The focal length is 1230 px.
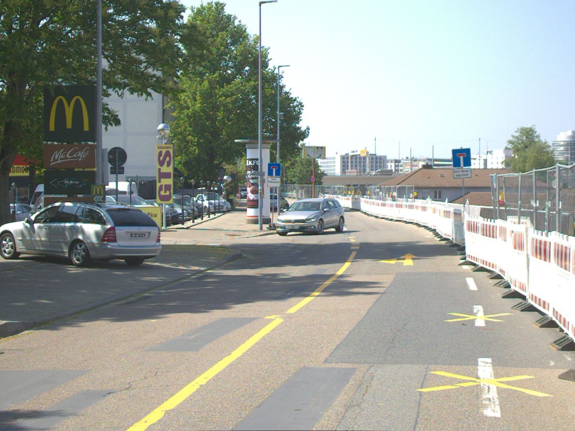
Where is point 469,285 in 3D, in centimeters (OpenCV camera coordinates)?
(312, 120, 2114)

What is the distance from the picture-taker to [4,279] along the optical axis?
884 inches

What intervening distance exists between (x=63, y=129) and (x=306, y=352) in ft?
76.0

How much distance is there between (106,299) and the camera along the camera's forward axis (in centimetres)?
1908

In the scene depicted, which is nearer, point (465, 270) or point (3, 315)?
point (3, 315)

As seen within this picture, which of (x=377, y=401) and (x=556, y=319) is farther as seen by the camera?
(x=556, y=319)

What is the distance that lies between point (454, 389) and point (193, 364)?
2806 mm

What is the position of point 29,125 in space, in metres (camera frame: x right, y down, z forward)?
(-7.27, -2.52, 34.72)

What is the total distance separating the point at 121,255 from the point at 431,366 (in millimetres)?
15966

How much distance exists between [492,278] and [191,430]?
15454 mm

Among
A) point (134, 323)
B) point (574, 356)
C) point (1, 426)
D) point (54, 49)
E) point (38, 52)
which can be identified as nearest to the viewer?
point (1, 426)

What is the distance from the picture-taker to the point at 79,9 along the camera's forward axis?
109ft

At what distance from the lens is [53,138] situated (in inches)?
1377

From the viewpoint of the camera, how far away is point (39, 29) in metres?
34.7

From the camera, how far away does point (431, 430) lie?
808 centimetres

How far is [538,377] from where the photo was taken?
10.5 metres

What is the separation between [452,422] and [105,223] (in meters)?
18.7

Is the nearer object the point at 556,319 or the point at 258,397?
the point at 258,397

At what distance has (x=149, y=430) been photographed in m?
8.19

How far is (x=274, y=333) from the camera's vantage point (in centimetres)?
1397

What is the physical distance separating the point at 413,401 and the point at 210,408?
1.53 m

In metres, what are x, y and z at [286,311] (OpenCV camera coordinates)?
(-0.02, 1.31, 16.85)

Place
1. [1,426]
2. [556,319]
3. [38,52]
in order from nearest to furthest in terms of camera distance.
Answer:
[1,426] → [556,319] → [38,52]
